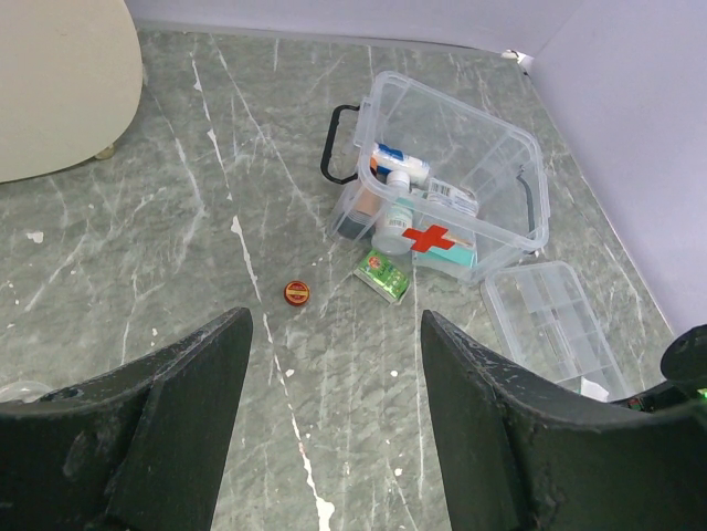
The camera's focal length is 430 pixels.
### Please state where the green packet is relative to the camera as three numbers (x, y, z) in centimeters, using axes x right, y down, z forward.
(2.7, 0.2, 47.9)

